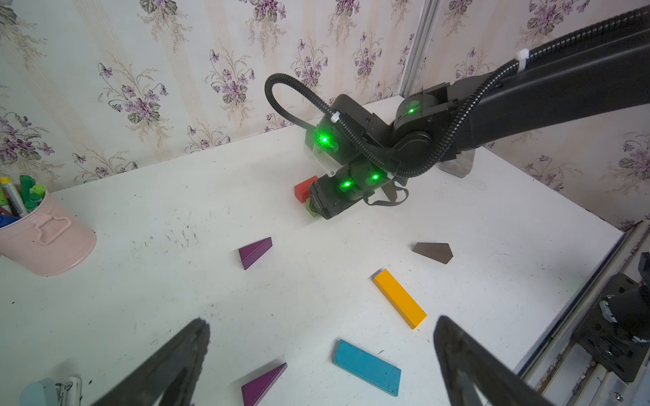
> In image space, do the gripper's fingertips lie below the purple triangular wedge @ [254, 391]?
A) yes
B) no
B)
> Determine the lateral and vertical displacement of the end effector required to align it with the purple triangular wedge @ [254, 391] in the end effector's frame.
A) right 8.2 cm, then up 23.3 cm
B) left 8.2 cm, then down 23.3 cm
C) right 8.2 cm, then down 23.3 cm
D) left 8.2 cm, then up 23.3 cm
B)
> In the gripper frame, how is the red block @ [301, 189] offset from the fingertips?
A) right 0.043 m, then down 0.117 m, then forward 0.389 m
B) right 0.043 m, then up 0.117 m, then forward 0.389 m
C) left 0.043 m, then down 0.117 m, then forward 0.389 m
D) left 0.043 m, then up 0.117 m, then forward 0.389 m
C)
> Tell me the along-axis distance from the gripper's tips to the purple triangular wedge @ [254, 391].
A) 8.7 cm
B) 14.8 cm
A)
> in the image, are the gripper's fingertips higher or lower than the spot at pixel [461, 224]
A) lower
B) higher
A)
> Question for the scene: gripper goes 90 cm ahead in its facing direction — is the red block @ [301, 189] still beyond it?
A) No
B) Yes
A)
